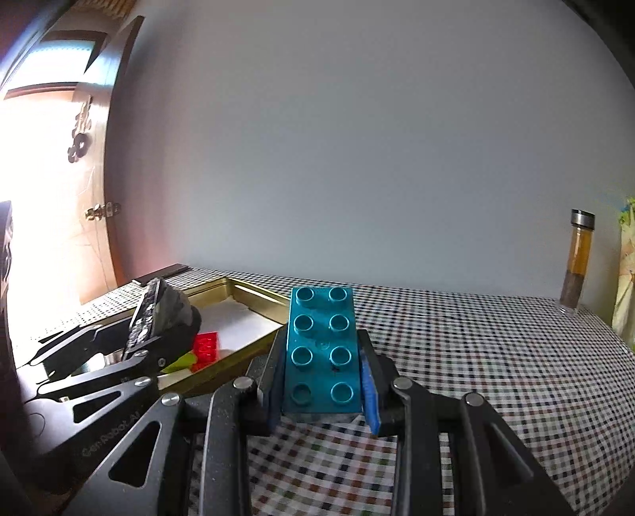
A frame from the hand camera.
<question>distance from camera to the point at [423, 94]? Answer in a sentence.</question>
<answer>The point at [423, 94] lies at roughly 0.349 m from the camera.</answer>
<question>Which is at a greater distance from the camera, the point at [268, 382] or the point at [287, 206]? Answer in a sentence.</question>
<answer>Ranking the point at [268, 382] and the point at [287, 206] by depth, the farther comes out as the point at [287, 206].</answer>
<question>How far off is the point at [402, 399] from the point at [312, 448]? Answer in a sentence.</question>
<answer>The segment joining the point at [312, 448] and the point at [402, 399] has a length of 0.137 m.</answer>
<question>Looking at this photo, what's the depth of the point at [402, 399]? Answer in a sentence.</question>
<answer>The range from the camera to the point at [402, 399] is 0.065 m.</answer>
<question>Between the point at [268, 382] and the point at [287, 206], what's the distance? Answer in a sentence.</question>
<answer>The distance of the point at [268, 382] from the point at [287, 206] is about 0.478 m.</answer>
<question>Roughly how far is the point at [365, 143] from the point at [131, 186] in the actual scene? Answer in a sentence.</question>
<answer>The point at [365, 143] and the point at [131, 186] are 0.845 m apart.</answer>
